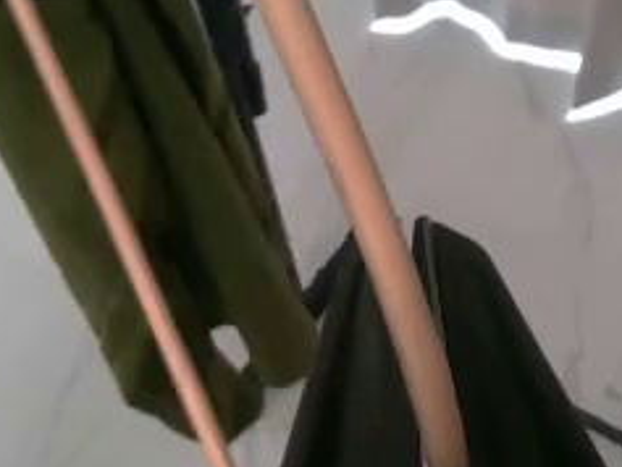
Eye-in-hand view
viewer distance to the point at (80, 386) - 1.30 m
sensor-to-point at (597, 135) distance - 1.43 m
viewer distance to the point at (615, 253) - 1.30 m
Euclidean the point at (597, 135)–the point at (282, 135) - 0.55 m
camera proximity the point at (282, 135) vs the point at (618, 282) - the point at (618, 282)
